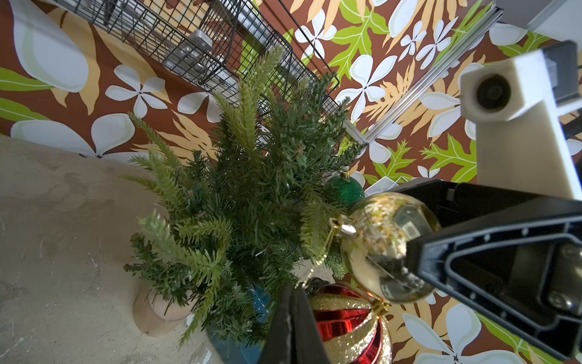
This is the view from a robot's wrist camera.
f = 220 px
### Estimate, in the real 3D scene, the distance from the point at x=42, y=184 to the point at x=175, y=70.
0.285 metres

### Can you estimate how far the point at x=490, y=194 is from the point at x=492, y=17?
0.924 metres

### Determine the distance from the point at x=88, y=231 to the point at x=402, y=268.
0.446 metres

